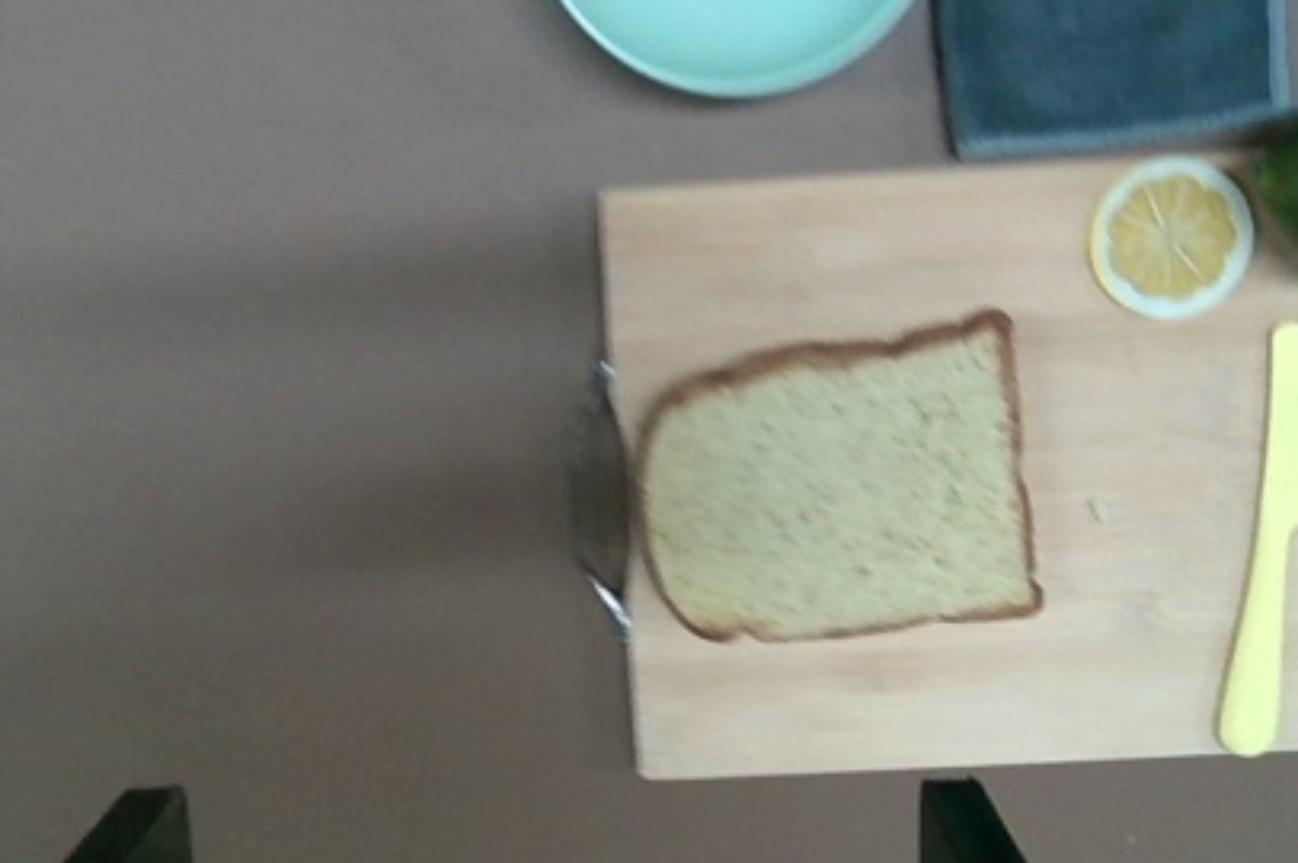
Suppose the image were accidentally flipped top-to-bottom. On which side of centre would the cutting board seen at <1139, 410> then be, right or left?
Right

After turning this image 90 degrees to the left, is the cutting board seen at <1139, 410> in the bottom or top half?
Top

